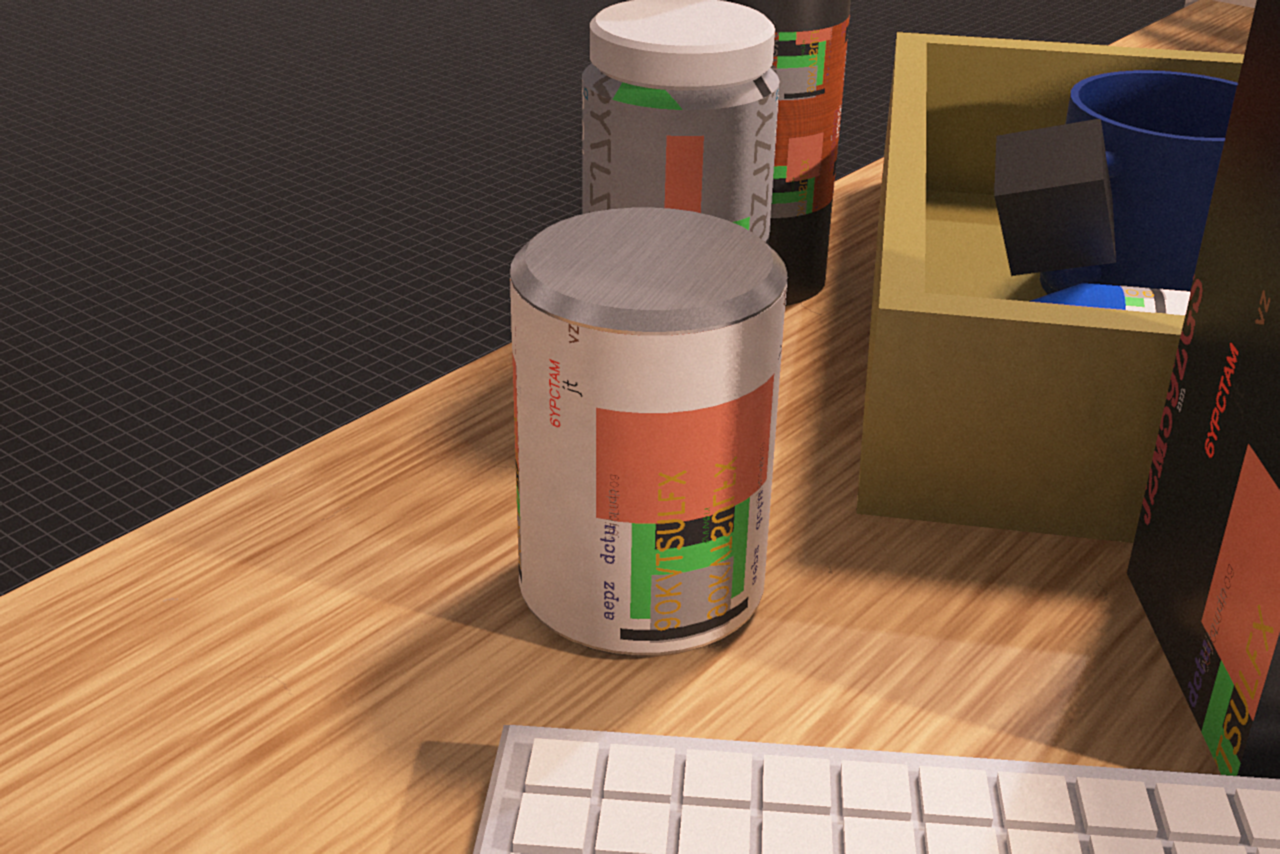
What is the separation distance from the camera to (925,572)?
0.47 m

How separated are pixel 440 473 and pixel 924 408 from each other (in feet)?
0.54

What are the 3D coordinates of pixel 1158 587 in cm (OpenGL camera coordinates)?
(15.1, -4.7, -43.7)

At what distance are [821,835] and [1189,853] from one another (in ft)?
0.28

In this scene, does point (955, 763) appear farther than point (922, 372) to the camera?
No

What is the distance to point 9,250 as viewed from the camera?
2102mm

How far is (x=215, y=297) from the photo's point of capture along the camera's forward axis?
1985 millimetres

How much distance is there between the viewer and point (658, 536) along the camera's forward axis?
40.1 cm

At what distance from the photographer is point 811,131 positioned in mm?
589

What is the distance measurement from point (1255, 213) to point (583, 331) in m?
0.17

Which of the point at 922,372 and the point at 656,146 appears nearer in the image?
the point at 922,372

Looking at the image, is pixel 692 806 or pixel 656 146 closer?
pixel 692 806

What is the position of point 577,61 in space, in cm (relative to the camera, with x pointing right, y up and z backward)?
(-12.1, 70.7, -290.1)

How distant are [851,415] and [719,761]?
0.21 m

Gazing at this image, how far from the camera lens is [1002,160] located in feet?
1.76

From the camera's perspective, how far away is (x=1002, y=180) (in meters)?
0.53

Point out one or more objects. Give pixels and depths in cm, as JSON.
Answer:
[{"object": "can", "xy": [645, 426], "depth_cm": 38.4}]

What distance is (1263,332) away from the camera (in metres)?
0.37
